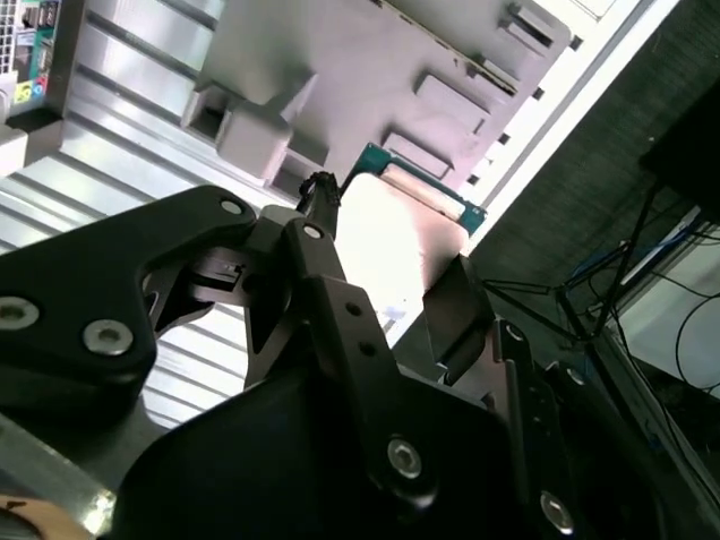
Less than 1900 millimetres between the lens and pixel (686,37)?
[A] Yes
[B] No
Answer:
[A]
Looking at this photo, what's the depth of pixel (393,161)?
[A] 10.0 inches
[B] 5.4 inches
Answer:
[B]
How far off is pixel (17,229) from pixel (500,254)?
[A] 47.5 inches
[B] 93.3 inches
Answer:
[A]
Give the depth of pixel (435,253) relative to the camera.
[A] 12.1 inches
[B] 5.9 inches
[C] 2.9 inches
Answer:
[B]
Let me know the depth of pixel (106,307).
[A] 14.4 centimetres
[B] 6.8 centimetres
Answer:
[B]
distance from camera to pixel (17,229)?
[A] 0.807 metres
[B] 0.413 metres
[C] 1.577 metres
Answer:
[B]
